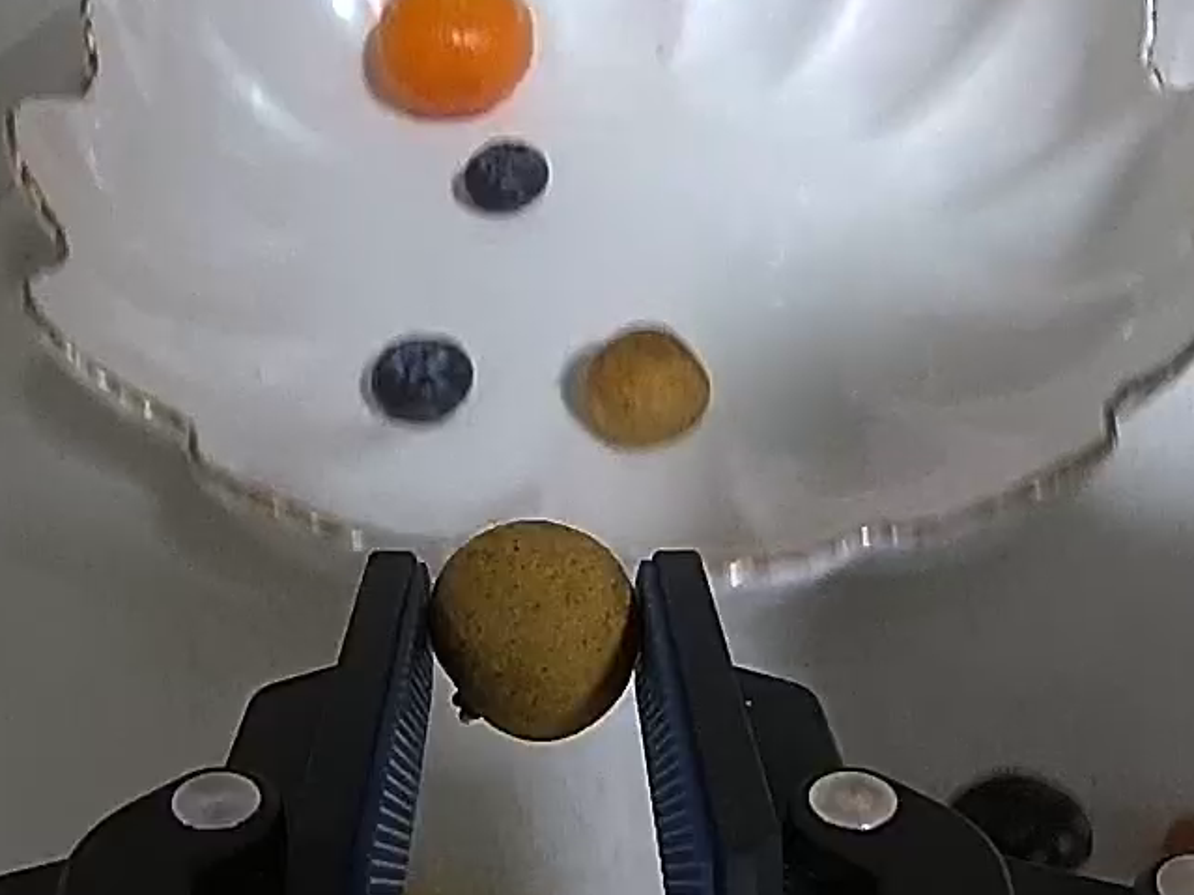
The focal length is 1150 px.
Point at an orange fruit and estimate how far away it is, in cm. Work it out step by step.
Pixel: (454, 40)
Endpoints: (367, 42), (535, 42)
Size in pixels = 535 − 367 = 168 px
Real size ≈ 4.8 cm
Depth = focal length × real size / size in pixels = 1150 × 4.8 / 168 = 32.9 cm
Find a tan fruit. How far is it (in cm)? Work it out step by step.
Pixel: (638, 385)
Endpoints: (583, 425), (697, 357)
Size in pixels = √((697 − 583)² + (425 − 357)²) = 133 px
Real size ≈ 2.8 cm
Depth = focal length × real size / size in pixels = 1150 × 2.8 / 133 = 24.2 cm
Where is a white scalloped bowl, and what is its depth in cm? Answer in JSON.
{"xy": [920, 71], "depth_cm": 32.0}
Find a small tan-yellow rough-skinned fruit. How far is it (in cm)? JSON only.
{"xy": [529, 632], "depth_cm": 10.8}
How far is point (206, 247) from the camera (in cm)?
27.3
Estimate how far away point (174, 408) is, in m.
0.195
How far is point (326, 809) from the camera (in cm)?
7.6
